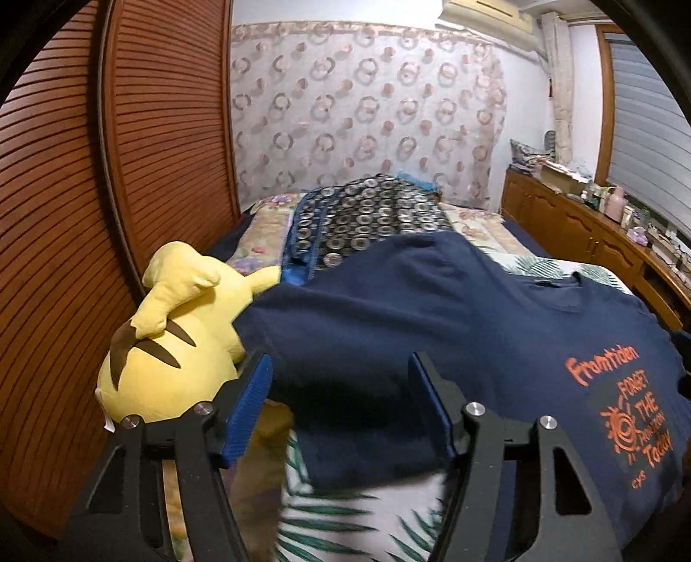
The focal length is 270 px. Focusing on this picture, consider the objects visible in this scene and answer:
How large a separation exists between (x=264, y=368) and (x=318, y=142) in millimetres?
1997

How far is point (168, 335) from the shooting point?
343 millimetres

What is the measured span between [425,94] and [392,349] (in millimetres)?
2108

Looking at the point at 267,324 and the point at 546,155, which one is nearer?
the point at 267,324

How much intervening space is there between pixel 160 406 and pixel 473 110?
237.8 cm

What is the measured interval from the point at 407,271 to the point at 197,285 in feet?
1.11

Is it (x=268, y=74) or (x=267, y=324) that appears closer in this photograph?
(x=267, y=324)

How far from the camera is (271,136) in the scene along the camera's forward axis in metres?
1.71

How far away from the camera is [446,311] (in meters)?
0.18

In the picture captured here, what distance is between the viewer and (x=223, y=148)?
93.4cm

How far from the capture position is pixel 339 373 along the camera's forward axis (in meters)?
0.15

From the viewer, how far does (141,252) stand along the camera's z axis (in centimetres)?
51.6

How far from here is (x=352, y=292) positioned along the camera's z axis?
0.681 feet

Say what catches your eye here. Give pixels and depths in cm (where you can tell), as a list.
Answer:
- slatted wooden wardrobe (108, 174)
- dark patterned pillow (367, 216): 28.9 cm
- wooden cabinet (604, 242)
- yellow plush toy (173, 346): 33.5 cm

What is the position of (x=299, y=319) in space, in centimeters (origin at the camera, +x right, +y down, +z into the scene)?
(-2.7, 2.0, 18.8)

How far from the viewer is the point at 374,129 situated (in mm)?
1694

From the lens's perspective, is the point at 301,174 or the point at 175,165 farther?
the point at 301,174

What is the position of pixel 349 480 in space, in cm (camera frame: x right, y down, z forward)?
(0.7, 11.8, 13.6)
